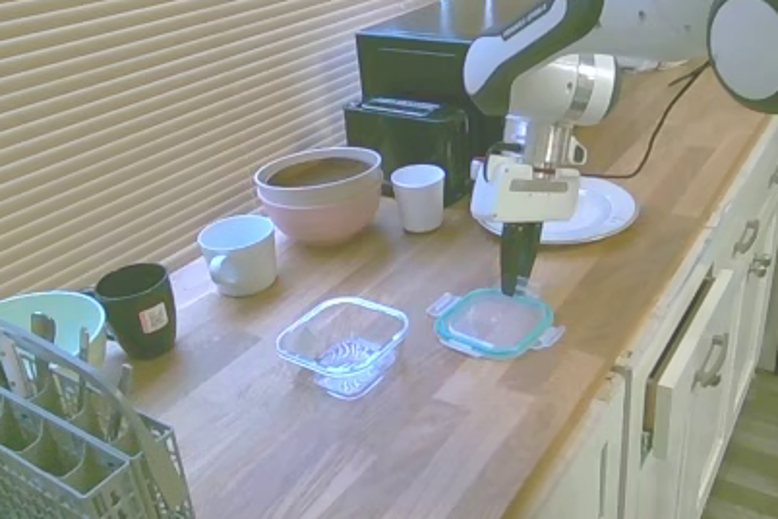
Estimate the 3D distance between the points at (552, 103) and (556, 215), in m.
0.216
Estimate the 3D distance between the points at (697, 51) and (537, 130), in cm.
29.7
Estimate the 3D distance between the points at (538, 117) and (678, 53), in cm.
21.9
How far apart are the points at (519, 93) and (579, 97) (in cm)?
7.1
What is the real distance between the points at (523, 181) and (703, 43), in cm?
34.5
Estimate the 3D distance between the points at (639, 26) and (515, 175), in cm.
30.7
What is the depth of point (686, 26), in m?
0.632
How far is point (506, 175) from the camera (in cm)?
91.7
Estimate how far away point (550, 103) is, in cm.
84.5
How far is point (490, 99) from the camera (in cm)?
82.9
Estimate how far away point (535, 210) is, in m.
0.979
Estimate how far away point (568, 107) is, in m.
0.853
